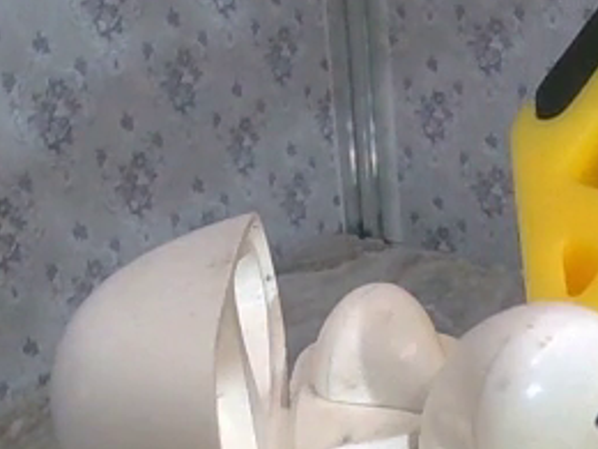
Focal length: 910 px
Q: Does the spot at <514, 210> lie beyond 2000 mm of the camera? Answer in JSON.
A: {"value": false}
Q: Does the spot at <569, 116> lie beyond 170 mm of the camera? Answer in JSON.
A: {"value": false}
Q: Does the spot at <320, 397> lie beyond 100 mm of the camera? Answer in JSON.
A: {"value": false}
Q: Does the spot at <123, 212> lie beyond 300 mm of the camera? Answer in JSON.
A: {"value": true}
